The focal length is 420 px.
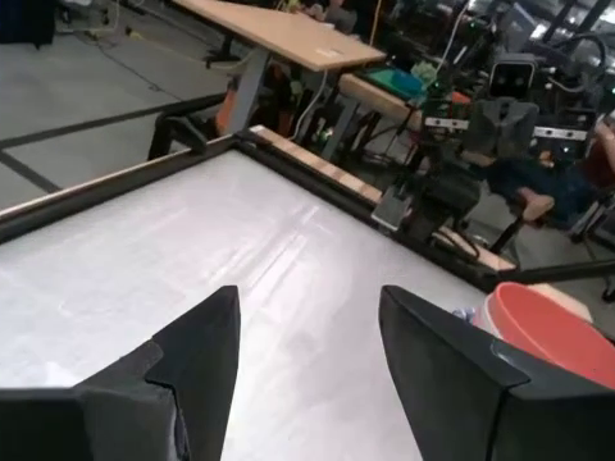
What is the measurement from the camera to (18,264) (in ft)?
1.17

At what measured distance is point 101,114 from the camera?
2503mm

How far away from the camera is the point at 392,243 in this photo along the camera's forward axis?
739 millimetres

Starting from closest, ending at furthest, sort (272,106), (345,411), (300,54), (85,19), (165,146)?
(345,411) → (165,146) → (300,54) → (272,106) → (85,19)

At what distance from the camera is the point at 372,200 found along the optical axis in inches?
31.75

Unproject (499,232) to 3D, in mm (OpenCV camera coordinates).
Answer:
(1429, 15, 3240)

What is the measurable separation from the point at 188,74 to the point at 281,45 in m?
2.27

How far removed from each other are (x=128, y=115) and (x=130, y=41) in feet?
5.91

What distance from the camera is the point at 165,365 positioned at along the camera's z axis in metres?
0.06

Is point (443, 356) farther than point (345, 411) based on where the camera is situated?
No

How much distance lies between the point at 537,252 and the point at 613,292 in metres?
0.70

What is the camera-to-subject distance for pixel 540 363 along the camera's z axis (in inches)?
2.69

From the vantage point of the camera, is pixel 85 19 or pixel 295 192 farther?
pixel 85 19

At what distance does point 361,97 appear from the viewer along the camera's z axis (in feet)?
6.43

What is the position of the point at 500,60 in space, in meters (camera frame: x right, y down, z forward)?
(0.234, -0.207, 0.527)

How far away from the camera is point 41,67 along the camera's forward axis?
8.992ft

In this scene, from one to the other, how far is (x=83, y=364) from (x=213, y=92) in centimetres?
364.6

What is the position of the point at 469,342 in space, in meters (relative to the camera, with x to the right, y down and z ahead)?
(0.028, 0.020, 0.075)

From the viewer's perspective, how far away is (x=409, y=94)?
2.08m

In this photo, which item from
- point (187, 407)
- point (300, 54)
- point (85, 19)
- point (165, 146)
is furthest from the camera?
point (85, 19)

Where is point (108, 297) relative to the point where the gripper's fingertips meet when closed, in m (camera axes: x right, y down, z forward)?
(-0.188, 0.043, 0.264)

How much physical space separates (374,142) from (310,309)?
288.1 centimetres

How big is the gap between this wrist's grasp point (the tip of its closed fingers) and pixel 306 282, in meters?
0.43

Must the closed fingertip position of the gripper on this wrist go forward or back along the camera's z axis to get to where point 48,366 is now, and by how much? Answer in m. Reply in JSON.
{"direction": "forward", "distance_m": 0.185}

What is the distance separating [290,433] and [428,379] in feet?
0.98

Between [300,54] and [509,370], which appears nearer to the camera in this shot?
[509,370]

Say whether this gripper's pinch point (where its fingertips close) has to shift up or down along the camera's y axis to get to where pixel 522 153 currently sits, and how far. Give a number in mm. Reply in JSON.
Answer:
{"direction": "up", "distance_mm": 112}
